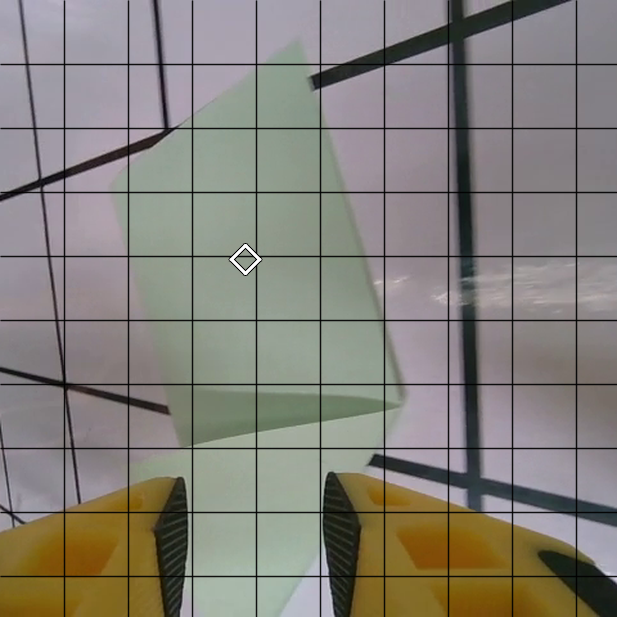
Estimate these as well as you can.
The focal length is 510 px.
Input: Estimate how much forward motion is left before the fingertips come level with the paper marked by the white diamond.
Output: approx. 0.081m
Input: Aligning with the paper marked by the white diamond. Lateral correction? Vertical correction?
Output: left by 0.002m, up by 0.017m
